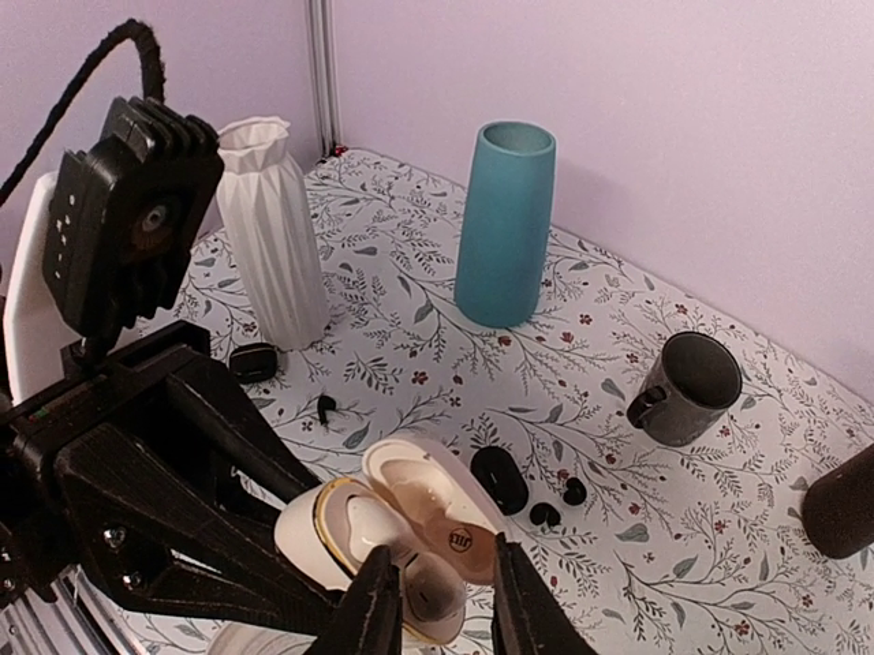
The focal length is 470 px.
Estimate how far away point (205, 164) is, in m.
0.091
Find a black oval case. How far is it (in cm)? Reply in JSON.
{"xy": [499, 478], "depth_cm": 38.5}
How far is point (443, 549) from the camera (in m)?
0.113
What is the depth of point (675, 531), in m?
0.370
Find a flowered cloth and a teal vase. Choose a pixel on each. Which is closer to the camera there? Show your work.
Flowered cloth: pixel (765, 546), depth ≈ 35.1 cm
Teal vase: pixel (503, 225), depth ≈ 42.1 cm
Compare the depths: 35.1 < 42.1
Closer: flowered cloth
